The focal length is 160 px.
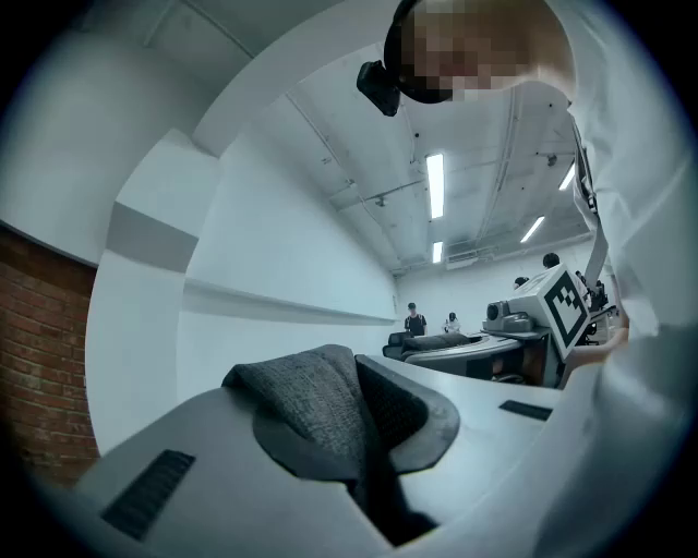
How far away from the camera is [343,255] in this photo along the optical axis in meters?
2.419

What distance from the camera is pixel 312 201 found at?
1.963 metres

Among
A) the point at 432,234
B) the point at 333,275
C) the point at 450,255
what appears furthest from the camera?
the point at 450,255

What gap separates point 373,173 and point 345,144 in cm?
61.2

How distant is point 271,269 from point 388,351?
5.734ft

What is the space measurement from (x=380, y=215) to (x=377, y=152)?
4.320 ft

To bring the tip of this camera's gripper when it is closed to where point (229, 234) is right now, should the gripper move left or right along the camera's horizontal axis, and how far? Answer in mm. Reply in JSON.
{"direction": "left", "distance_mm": 806}

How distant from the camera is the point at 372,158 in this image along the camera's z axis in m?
1.944

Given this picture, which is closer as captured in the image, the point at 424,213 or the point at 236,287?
the point at 236,287

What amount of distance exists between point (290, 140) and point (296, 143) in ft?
0.245

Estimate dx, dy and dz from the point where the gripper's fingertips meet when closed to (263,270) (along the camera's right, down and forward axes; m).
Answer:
(-0.648, -0.107, 1.036)

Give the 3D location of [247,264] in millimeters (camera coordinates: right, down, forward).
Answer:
(-705, -95, 1029)

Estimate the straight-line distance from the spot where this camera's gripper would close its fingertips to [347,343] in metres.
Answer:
2.316

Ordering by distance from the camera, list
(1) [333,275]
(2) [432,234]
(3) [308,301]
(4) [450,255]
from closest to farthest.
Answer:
(3) [308,301] → (1) [333,275] → (2) [432,234] → (4) [450,255]

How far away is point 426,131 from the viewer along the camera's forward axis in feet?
5.206

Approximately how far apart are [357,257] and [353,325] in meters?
1.160

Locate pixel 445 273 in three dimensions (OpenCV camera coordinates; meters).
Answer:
(3.043, -0.160, 4.819)

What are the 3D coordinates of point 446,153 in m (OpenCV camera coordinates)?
(1.397, -1.806, 1.842)

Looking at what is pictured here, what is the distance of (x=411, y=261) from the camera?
15.926ft

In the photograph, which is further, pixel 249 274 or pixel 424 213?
pixel 424 213

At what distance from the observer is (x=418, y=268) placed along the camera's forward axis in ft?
16.868

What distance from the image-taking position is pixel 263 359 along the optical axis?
1.116 meters

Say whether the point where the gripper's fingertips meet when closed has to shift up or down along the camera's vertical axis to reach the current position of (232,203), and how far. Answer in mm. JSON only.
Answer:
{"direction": "up", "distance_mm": 593}

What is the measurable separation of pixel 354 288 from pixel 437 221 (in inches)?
98.47

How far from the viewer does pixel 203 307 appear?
0.817 m

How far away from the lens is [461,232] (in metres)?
3.727
